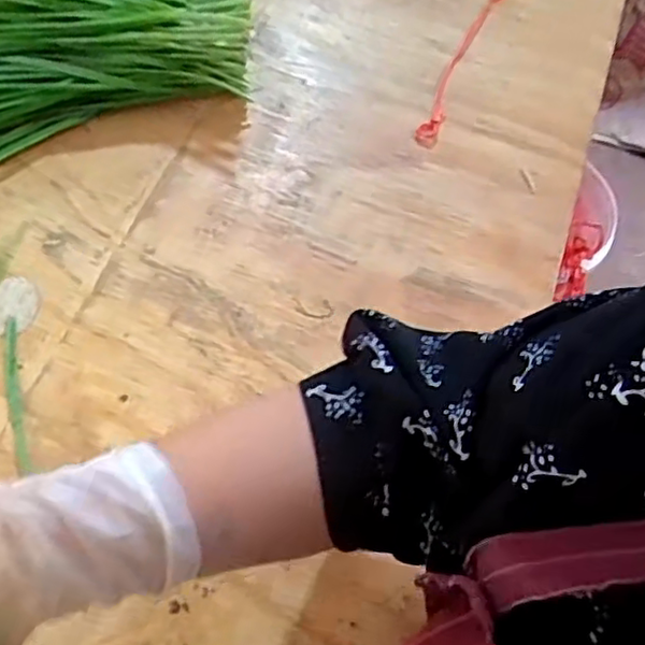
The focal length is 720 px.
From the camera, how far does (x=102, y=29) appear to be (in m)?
0.56

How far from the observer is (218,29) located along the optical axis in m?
0.57

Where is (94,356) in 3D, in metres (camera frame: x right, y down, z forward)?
(-0.154, 0.023, 0.481)

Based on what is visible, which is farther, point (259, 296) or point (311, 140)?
point (311, 140)

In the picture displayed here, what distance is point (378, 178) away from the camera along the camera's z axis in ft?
1.94

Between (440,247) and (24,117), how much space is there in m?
0.34

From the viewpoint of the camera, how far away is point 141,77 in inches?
22.35

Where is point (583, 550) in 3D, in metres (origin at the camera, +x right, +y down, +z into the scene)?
(0.087, 0.076, 0.246)

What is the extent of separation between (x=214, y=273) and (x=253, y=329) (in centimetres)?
5.4

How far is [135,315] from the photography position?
1.634 feet

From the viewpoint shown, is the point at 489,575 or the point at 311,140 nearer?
the point at 489,575

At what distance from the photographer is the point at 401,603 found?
1.397 ft

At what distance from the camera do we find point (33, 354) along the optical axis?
475 millimetres

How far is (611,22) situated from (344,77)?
30.7cm

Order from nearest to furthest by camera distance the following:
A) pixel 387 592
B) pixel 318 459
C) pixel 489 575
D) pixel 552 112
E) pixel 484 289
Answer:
pixel 489 575, pixel 318 459, pixel 387 592, pixel 484 289, pixel 552 112

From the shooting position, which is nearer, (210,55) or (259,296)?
(259,296)

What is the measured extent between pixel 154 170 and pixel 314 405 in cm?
30.4

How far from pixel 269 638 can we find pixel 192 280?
244 mm

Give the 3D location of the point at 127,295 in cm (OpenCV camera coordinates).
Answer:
(-13.8, -1.9, 50.6)

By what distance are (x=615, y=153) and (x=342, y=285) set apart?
3.558 feet

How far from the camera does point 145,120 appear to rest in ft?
1.90

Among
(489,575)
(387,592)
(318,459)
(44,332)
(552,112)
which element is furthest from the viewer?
(552,112)

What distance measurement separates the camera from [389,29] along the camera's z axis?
68.5 cm
